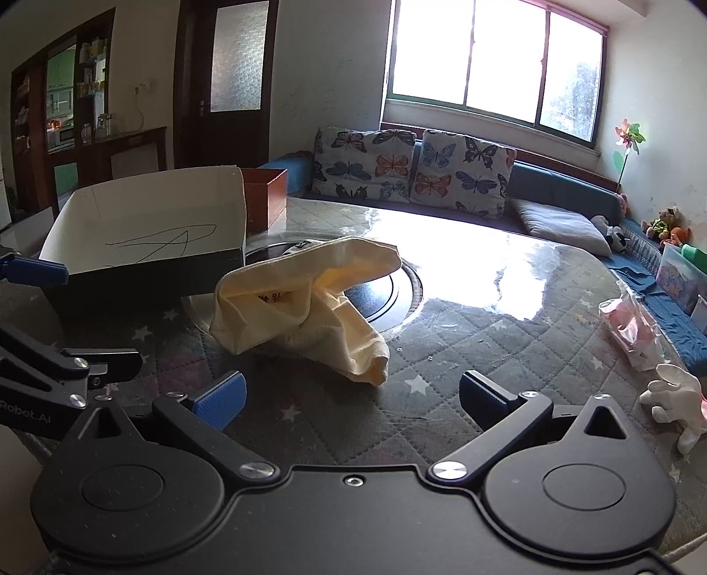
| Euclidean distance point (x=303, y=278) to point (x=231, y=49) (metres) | 2.81 |
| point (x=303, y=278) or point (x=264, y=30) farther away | point (x=264, y=30) |
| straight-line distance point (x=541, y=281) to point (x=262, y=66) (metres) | 2.62 |
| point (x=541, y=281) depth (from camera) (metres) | 0.49 |
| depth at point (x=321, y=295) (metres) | 0.32 |
